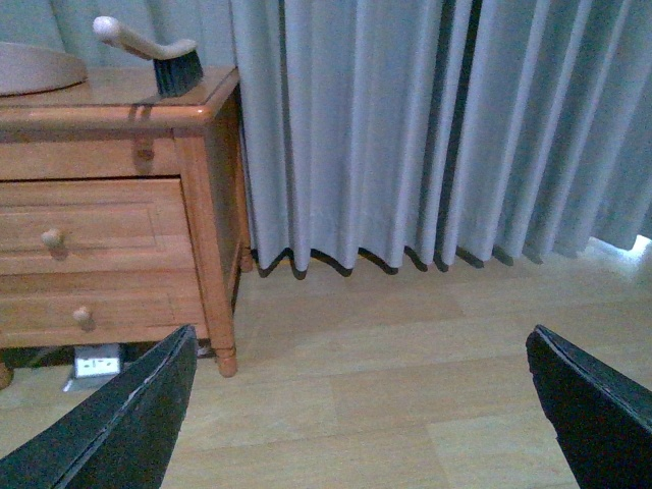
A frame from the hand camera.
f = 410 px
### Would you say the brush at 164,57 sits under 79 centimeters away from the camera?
Yes

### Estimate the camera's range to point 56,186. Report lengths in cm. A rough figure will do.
About 55 centimeters

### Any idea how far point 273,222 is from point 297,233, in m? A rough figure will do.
About 0.06 meters

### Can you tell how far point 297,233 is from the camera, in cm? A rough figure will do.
About 96 centimeters

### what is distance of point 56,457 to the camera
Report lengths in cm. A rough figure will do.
About 6 centimeters

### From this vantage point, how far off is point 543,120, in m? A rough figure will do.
About 0.86 meters

